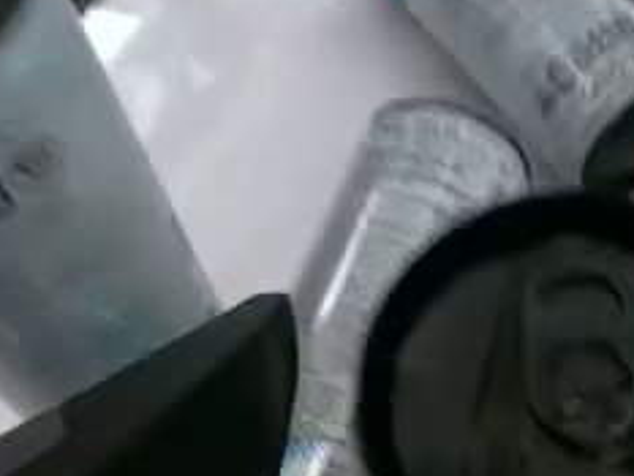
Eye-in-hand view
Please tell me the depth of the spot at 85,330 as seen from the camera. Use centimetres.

Approximately 19.8 centimeters

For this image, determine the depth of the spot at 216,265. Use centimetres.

Approximately 30.5 centimeters

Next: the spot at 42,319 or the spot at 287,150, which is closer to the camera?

The spot at 42,319

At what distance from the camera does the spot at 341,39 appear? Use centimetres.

Approximately 35.6 centimeters

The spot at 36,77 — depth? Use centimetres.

Approximately 15.5 centimeters

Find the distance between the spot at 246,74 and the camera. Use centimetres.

Approximately 35.2 centimeters

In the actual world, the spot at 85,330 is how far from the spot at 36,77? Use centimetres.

Approximately 6.3 centimeters

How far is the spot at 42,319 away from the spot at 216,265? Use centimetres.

Approximately 11.8 centimeters

